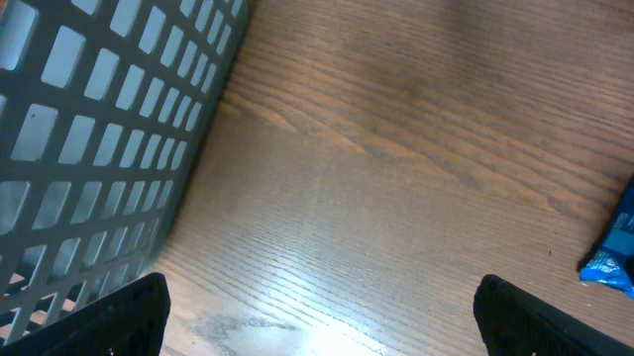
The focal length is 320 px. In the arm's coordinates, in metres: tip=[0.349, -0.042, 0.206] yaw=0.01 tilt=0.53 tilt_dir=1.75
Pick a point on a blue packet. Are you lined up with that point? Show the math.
Blue packet: at (604, 271)
Where the gripper would land: (341, 228)
Offset right in the picture ≈ 0.223 m
Offset up in the picture ≈ -0.032 m
Picture right, in the arm's axes = (cos(yaw), sin(yaw)) = (cos(0.01), sin(0.01)) = (1.000, 0.010)
Picture up, in the arm's axes = (-sin(yaw), cos(yaw)) = (-0.010, 1.000)
Move = offset right × picture right + offset up × picture up = 0.223 × (1.000, 0.010) + (-0.032) × (-0.010, 1.000) = (0.223, -0.030) m
Goal = tip + move = (0.349, -0.042) + (0.223, -0.030) = (0.572, -0.072) m
Length of the move = √(0.223² + (-0.030)²) = 0.225 m
Lined up (within 0.02 m)? 0.225 ≥ 0.02, so no
